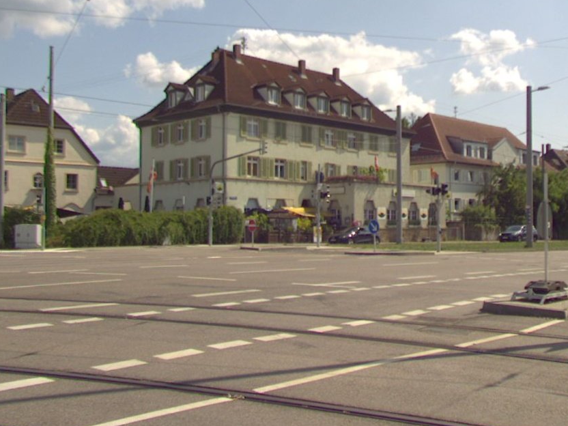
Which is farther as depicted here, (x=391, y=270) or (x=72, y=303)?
(x=391, y=270)

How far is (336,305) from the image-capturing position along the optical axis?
450 inches

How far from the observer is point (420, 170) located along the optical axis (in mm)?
73106

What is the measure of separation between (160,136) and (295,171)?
1241 cm

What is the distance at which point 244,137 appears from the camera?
175 feet

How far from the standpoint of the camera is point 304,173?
57849 millimetres

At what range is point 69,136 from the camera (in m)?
63.7

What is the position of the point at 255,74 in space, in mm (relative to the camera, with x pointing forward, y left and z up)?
(60305, 2373, 11890)

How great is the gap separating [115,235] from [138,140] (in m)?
20.7

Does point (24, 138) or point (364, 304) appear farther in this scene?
point (24, 138)

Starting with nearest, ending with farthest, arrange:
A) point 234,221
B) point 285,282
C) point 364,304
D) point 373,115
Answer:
point 364,304 → point 285,282 → point 234,221 → point 373,115

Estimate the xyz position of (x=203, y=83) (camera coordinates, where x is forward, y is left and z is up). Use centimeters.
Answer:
(5549, 629, 1012)

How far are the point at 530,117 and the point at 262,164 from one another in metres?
24.1

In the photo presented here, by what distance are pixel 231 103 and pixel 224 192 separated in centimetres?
676

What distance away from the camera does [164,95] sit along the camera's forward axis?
2361 inches

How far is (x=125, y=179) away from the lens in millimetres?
68152

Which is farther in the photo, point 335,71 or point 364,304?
point 335,71

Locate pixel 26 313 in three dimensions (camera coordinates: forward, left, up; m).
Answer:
(10.72, 3.81, -1.44)

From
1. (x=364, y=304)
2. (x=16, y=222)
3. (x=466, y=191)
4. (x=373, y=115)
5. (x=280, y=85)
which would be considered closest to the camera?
(x=364, y=304)

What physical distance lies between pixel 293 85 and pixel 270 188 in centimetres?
1211

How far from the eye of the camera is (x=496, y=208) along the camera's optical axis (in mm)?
70889

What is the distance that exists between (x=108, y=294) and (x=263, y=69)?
166 feet

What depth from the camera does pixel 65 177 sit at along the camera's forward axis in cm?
6346
